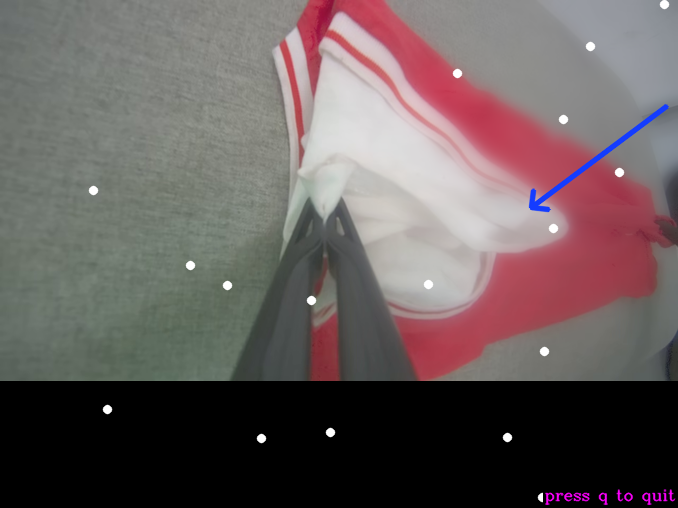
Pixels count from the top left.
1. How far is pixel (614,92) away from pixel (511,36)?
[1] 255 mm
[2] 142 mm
1
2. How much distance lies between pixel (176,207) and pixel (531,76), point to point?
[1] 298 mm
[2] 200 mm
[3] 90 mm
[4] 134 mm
1
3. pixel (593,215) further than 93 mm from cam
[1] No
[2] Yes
2
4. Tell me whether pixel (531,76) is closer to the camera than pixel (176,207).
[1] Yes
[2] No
2
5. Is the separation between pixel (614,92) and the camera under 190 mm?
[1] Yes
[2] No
2
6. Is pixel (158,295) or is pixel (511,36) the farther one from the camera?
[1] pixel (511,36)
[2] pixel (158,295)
1
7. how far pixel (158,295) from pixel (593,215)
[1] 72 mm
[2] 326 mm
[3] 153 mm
2
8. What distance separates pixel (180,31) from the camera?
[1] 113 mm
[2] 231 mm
1
